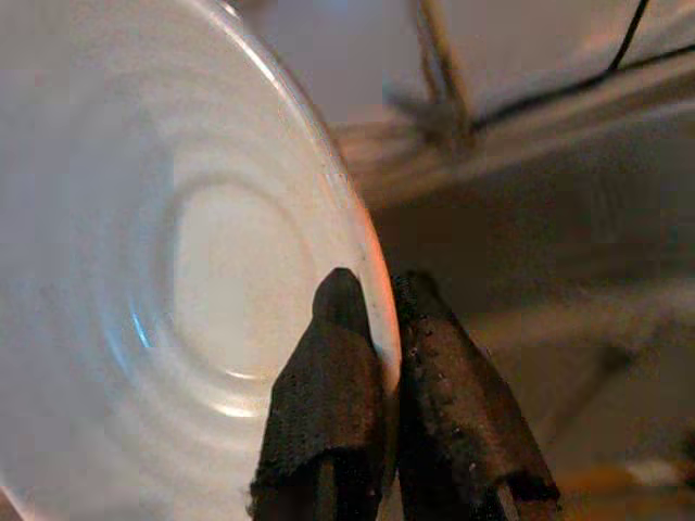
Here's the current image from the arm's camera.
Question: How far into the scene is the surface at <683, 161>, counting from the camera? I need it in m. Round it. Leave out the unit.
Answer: 0.31

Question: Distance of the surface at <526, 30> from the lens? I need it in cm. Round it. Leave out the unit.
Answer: 39

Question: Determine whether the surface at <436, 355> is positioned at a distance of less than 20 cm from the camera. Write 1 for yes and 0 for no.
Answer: 1

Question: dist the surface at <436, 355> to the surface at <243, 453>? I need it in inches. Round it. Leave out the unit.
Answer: 4

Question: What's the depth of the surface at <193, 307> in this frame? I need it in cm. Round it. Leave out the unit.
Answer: 15

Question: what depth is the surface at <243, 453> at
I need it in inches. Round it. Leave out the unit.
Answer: 6

